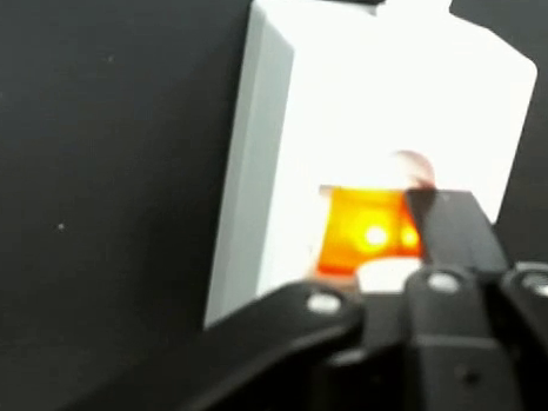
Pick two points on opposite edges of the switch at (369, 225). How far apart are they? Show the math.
True span ≈ 1.5 cm
Edge pixels: (367, 263), (371, 189)
Span in pixels = sqrt((371 - 367)^2 + (263 - 189)^2) = 74 px
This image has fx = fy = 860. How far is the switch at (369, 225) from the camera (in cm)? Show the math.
Distance from the camera = focal length * true span / span in pixels = 860 * 1.5 / 74 = 17.4 cm
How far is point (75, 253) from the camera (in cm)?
19.9
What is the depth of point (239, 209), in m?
0.188
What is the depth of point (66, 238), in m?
0.196
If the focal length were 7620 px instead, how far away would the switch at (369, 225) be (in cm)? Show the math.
Distance from the camera = focal length * true span / span in pixels = 7620 * 1.5 / 74 = 154.5 cm
